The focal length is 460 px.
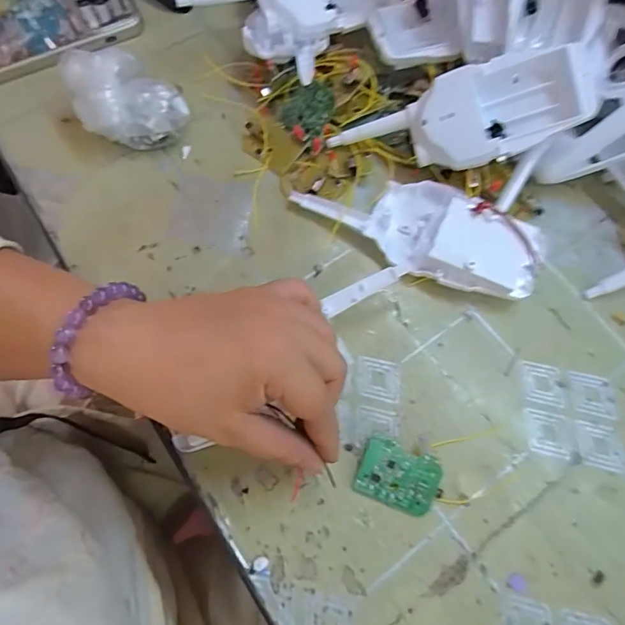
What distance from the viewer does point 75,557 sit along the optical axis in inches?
10.41

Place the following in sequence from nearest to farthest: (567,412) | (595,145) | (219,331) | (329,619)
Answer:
(219,331), (329,619), (567,412), (595,145)

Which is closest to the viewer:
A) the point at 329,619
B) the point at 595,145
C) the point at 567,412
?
the point at 329,619

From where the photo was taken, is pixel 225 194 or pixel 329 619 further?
pixel 225 194

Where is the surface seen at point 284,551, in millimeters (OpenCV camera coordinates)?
(-15, 127, 243)

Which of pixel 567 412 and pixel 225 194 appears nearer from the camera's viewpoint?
pixel 567 412

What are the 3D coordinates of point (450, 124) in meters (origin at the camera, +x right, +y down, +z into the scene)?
(0.090, -0.123, 0.301)

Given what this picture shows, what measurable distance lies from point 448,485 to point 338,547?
6.9 cm

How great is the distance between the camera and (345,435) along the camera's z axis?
0.267 m

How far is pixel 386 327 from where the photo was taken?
29.5cm

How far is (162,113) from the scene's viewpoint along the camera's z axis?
13.25 inches

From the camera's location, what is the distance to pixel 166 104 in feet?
1.111

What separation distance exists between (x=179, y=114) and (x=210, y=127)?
2.7cm

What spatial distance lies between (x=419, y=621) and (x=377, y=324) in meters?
0.161

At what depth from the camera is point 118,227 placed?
0.324 m

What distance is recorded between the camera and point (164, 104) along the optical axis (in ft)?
1.108

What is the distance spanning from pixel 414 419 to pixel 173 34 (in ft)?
1.244

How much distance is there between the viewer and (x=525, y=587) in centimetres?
23.7

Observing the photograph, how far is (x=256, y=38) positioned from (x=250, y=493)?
318mm

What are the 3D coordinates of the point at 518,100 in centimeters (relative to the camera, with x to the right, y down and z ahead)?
(13.6, -14.0, 30.4)

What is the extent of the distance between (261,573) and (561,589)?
0.155m

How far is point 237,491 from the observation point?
255 millimetres

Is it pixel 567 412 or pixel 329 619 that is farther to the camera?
pixel 567 412
